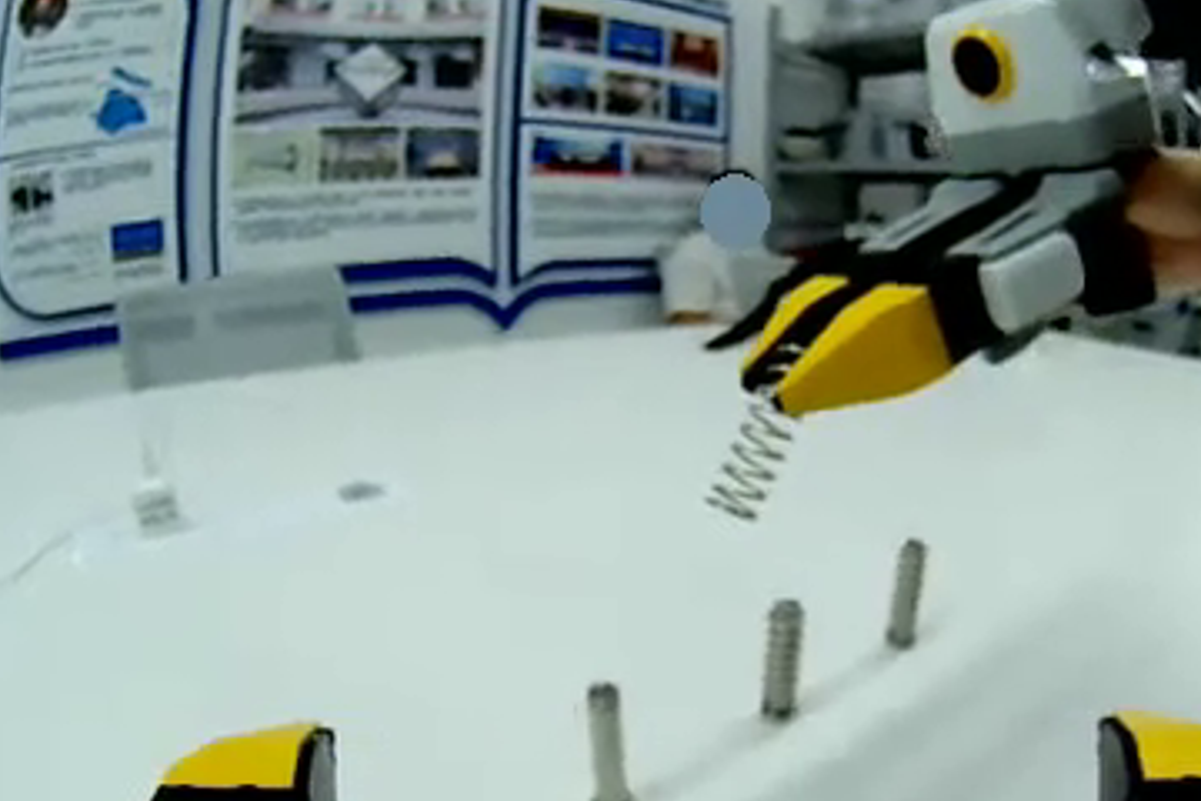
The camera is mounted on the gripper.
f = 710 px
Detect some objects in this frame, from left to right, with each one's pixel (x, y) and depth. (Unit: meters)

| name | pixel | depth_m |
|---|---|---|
| gray mesh chair | [215, 328] | 0.927 |
| metal bolt | [785, 629] | 0.281 |
| metal bolt | [912, 562] | 0.337 |

